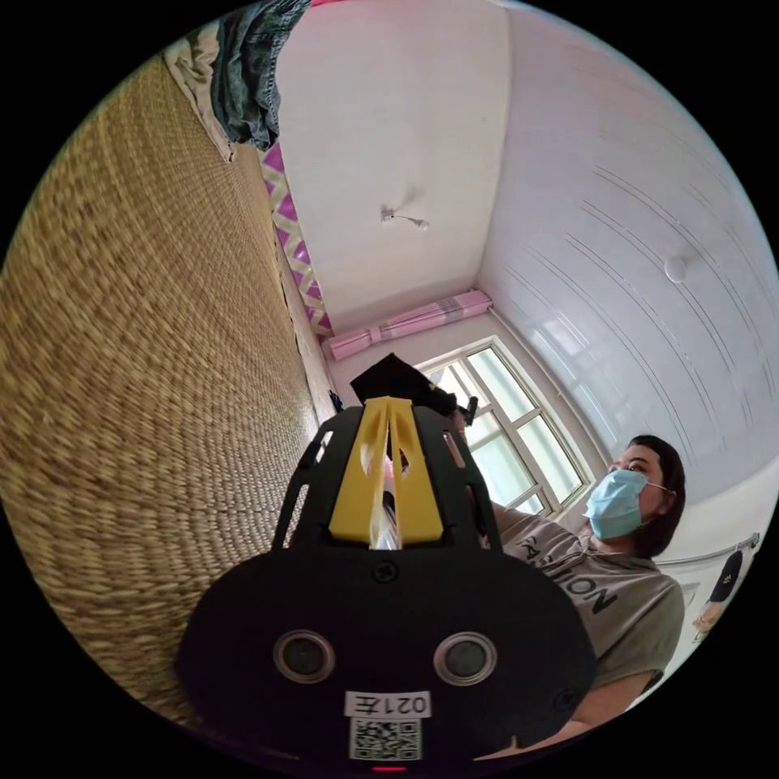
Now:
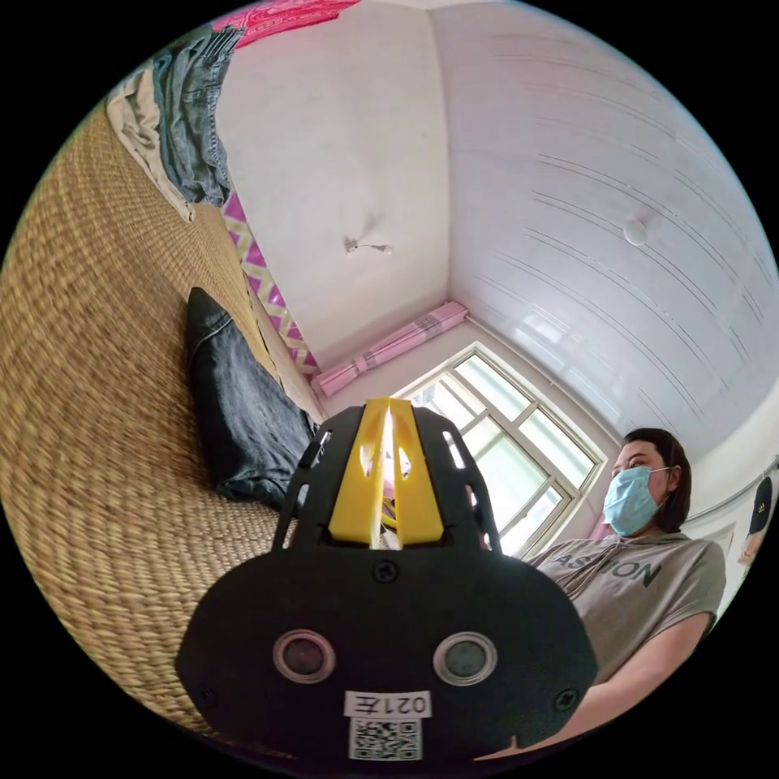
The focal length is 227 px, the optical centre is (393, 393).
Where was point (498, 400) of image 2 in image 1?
[503, 398]
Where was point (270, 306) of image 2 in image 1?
[294, 261]
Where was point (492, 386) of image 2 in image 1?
[500, 383]
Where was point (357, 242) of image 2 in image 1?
[394, 212]
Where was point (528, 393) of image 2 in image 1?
[534, 397]
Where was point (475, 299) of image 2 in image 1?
[502, 292]
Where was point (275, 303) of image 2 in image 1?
[300, 259]
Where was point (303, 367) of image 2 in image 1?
[317, 328]
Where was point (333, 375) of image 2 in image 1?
[345, 340]
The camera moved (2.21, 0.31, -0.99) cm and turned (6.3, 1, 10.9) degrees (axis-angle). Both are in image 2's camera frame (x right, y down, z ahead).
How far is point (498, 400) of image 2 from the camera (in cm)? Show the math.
In image 1: (503, 398)
Lens distortion: small
With the camera's turn undone = (503, 398) rotated by (-6.3, -1, -10.9) degrees = (500, 402)
Disparity in x = 500 - 498 = 2 px, too small to triangulate
Estimated depth: about 249.7 cm
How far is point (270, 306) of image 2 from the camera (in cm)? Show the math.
In image 1: (294, 261)
Lens distortion: too large to triangulate
Estimated depth: about 176.4 cm
